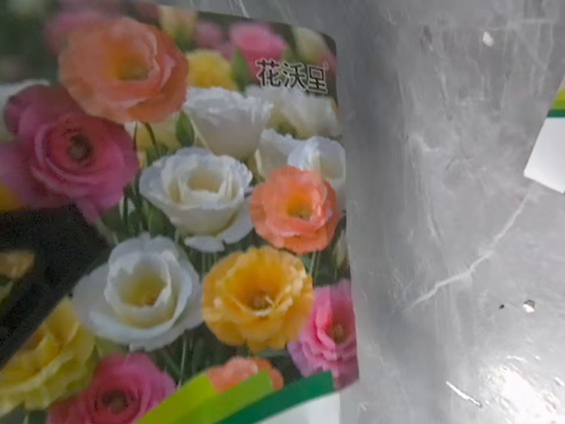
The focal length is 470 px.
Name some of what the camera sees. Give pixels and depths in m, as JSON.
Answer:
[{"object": "multicolour-bloom seed packet", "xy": [171, 283], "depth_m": 0.162}]

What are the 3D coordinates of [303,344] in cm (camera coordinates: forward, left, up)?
(16.9, -0.8, -4.5)

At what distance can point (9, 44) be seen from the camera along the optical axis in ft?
0.523

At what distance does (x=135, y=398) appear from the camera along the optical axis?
15.6cm

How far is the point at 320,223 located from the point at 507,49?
0.316 ft

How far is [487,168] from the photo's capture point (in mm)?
181

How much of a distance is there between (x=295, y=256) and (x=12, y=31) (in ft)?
0.317

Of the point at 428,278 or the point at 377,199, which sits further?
the point at 377,199

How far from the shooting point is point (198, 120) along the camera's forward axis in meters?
0.169

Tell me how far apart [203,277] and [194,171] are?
0.105 ft

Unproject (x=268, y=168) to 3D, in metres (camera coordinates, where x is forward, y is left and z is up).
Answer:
(0.173, 0.003, 0.013)

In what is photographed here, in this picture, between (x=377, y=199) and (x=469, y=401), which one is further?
(x=377, y=199)

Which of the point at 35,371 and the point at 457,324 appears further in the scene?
the point at 457,324

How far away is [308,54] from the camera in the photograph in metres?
0.181

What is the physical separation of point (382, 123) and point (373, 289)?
0.073 meters

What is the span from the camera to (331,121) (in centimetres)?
18.1

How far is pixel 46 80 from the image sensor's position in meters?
0.161

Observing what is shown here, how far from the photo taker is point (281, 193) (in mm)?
173
